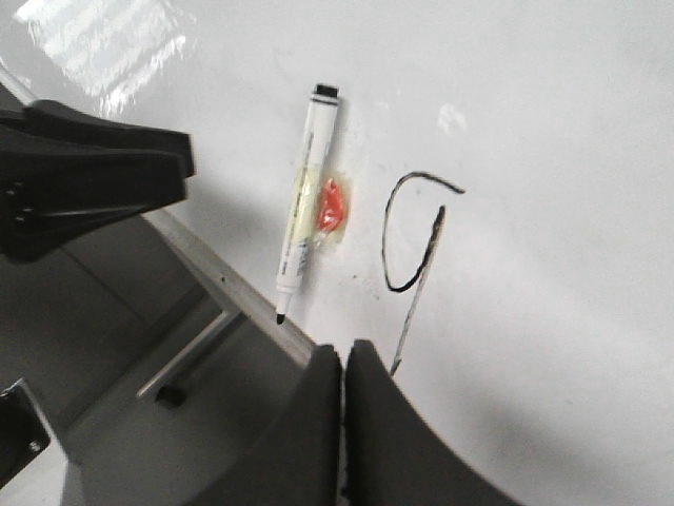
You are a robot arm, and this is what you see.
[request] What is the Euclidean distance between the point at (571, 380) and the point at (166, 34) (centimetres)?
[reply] Estimated: 38.8 centimetres.
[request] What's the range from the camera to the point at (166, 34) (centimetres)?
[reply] The camera is 42.5 centimetres from the point at (166, 34).
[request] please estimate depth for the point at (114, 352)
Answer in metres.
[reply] That's 1.394 metres.
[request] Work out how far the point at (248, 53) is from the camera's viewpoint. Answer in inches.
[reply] The camera is 14.1 inches from the point at (248, 53).
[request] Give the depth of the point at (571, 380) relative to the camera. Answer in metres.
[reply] Close to 0.236 metres.
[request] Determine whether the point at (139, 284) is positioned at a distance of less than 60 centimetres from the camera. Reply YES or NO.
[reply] NO
